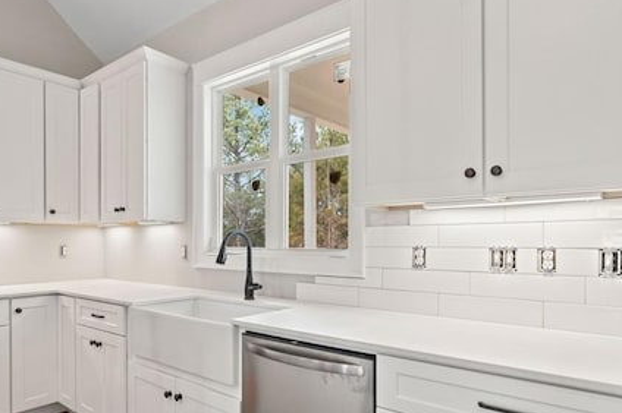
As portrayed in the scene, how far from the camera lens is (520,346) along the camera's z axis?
1.41 meters

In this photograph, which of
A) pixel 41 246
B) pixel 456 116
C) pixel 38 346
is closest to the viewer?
pixel 456 116

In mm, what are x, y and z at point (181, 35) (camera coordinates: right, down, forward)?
(-973, -1262, 3399)

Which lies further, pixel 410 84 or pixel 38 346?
pixel 38 346

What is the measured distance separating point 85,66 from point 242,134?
74.3 inches

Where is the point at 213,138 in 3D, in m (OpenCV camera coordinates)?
(-0.70, -0.48, 3.18)

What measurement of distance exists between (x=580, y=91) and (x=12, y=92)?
3.48m

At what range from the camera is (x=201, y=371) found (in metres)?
1.97

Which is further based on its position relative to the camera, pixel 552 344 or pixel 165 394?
pixel 165 394

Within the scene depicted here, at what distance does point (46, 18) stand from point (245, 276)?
2829 mm

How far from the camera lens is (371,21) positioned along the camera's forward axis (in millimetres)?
1918

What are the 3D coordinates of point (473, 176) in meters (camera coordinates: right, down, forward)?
(0.57, -0.10, 1.60)

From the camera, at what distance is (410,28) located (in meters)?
1.80

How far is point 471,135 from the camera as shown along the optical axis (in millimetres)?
1619

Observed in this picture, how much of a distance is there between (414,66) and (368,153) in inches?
14.5

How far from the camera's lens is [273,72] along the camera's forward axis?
280cm

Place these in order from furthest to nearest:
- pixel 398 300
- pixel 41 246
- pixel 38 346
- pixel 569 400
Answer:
1. pixel 41 246
2. pixel 38 346
3. pixel 398 300
4. pixel 569 400

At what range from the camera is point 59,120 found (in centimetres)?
343

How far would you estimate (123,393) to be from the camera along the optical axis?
2435 mm

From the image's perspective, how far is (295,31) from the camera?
2.62 m

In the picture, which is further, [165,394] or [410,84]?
[165,394]

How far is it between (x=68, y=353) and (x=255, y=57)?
2.33 meters

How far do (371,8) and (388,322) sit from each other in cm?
130
